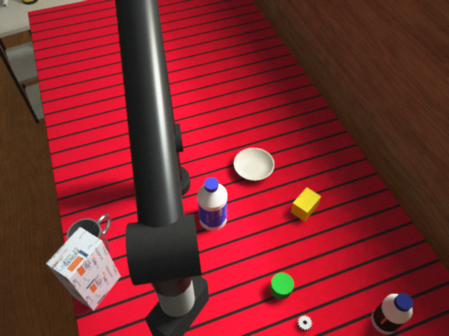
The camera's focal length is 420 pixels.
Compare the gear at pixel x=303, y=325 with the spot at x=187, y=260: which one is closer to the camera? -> The spot at x=187, y=260
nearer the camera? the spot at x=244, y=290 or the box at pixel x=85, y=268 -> The box at pixel x=85, y=268
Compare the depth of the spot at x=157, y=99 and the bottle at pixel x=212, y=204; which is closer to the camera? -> The spot at x=157, y=99
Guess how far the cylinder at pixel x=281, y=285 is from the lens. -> 85.8 cm
